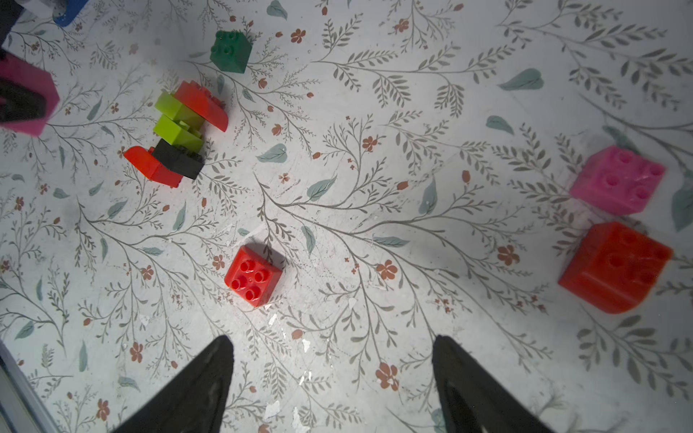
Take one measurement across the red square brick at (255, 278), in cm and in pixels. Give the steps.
Physical size ≈ 4.4 cm
Edge pixels: (232, 262), (272, 291)
Size in the image = √((272 − 232)² + (291 − 262)²) = 49 px
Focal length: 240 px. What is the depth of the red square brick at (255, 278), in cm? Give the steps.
Depth = focal length × physical size / size in the image = 240 × 4.4 / 49 = 21.6 cm
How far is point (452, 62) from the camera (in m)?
0.217
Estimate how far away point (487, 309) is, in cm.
18.1
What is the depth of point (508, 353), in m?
0.174
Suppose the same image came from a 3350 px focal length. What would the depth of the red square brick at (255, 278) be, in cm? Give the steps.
Depth = focal length × physical size / size in the image = 3350 × 4.4 / 49 = 300.8 cm
